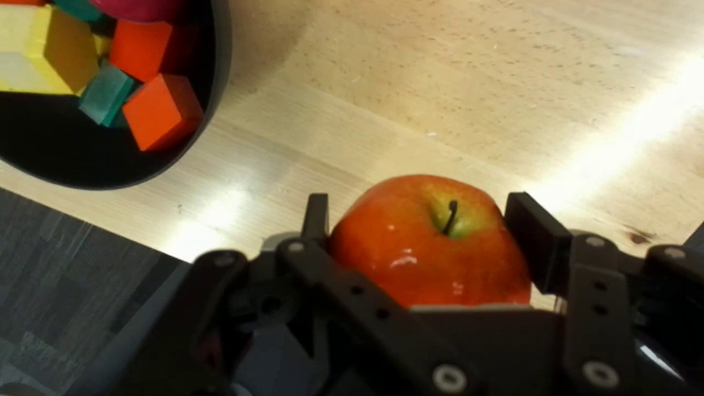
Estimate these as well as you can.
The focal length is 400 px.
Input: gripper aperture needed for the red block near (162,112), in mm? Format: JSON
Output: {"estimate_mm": 42}
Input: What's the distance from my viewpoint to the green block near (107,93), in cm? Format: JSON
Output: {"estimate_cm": 23}
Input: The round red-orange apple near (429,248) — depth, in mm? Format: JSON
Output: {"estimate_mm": 132}
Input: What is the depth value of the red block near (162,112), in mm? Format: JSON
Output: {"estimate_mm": 216}
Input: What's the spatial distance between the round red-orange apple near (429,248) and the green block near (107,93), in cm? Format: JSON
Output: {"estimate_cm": 20}
